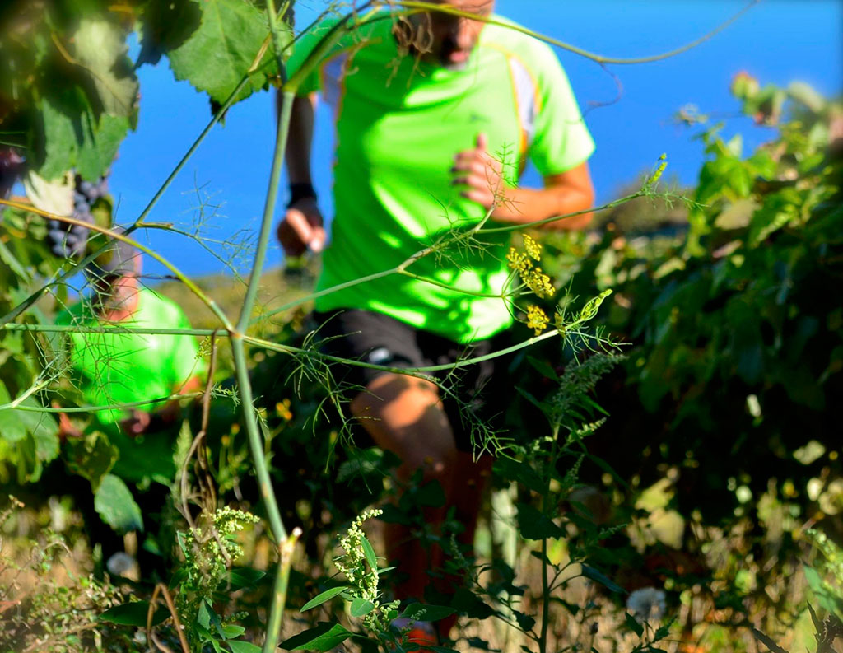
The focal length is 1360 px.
### What does the bright green t-shirt @ (418, 166) measure across?
approx. 0.58 m

### Check the length of the black running shorts @ (416, 354).
approx. 0.40 m

### Distance of the black running shorts @ (416, 354) from the lens?
approx. 2.63 m

### What's the distance from my viewpoint to the bright green t-shirt @ (418, 166)?
approx. 2.68 m

